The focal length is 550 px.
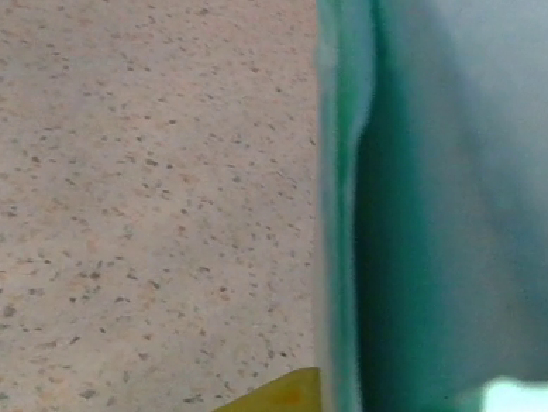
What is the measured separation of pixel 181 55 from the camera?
286mm

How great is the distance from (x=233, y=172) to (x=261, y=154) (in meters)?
0.023

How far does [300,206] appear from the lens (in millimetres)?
271

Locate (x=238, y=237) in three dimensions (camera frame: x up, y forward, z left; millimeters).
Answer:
(-14, 241, 15)

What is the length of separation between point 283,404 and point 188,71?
22.9 centimetres

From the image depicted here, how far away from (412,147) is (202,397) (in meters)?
0.159

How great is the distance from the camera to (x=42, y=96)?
23.0 cm

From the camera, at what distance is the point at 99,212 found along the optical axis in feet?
0.700

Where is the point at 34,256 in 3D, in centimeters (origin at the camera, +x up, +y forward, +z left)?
(-1.7, 19.3, 7.9)

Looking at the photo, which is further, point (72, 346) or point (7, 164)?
point (7, 164)

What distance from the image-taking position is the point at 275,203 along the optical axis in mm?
263

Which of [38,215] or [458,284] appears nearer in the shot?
[458,284]

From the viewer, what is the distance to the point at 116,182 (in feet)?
0.738

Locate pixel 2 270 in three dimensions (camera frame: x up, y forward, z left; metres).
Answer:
(-0.020, 0.185, 0.086)

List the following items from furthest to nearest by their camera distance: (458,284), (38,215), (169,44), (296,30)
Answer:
(296,30) → (169,44) → (38,215) → (458,284)

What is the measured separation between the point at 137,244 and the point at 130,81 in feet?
0.278

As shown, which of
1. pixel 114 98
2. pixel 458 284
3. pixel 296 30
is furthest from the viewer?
pixel 296 30

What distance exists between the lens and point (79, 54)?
0.252m

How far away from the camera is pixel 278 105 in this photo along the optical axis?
305 millimetres

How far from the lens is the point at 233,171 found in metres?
0.260

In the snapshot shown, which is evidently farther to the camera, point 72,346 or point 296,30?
point 296,30

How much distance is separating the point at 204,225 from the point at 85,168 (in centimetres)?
5.1

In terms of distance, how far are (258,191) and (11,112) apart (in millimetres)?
105
